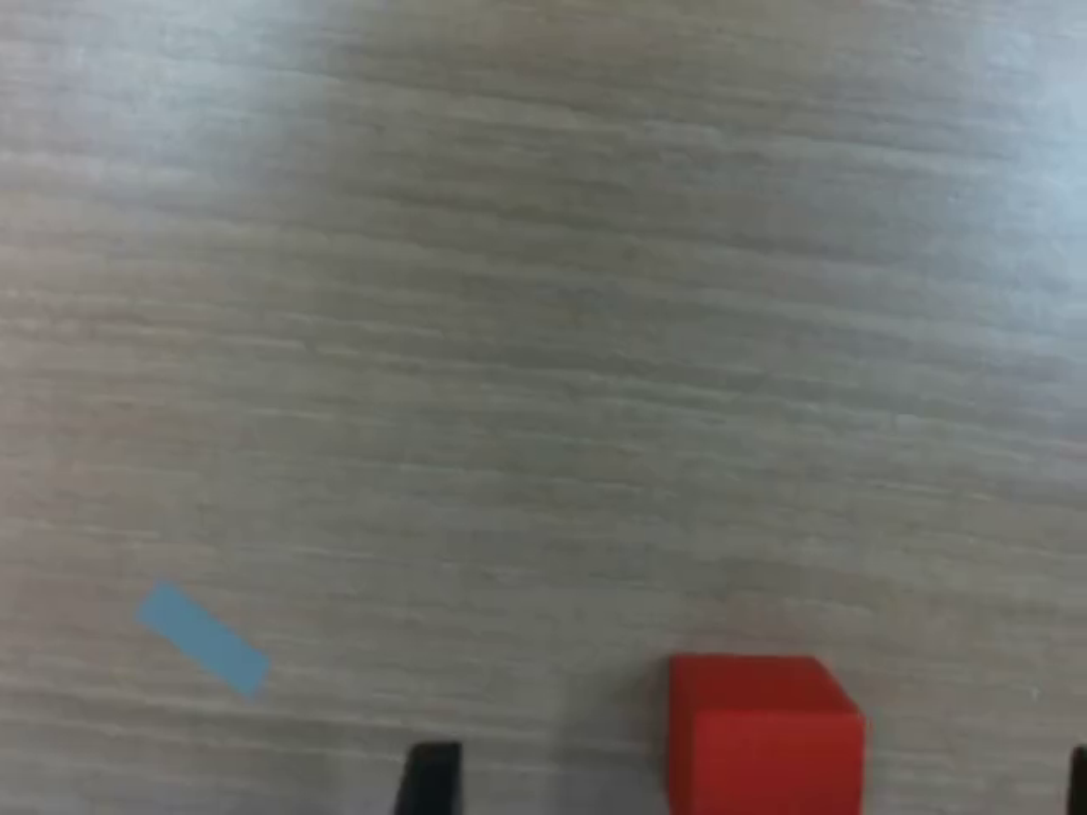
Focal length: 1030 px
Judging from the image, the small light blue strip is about 24mm long.
